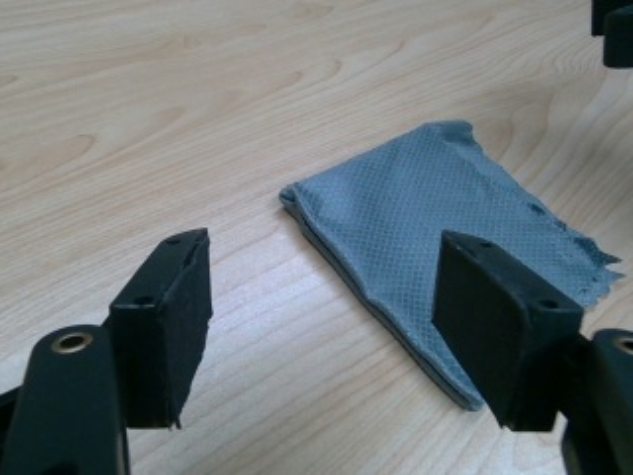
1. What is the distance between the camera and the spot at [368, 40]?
31.7cm
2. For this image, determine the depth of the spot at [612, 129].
30.7cm
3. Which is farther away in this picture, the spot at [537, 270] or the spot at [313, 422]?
the spot at [537, 270]
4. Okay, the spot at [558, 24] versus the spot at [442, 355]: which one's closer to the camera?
the spot at [442, 355]
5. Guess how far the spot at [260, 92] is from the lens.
25.6cm
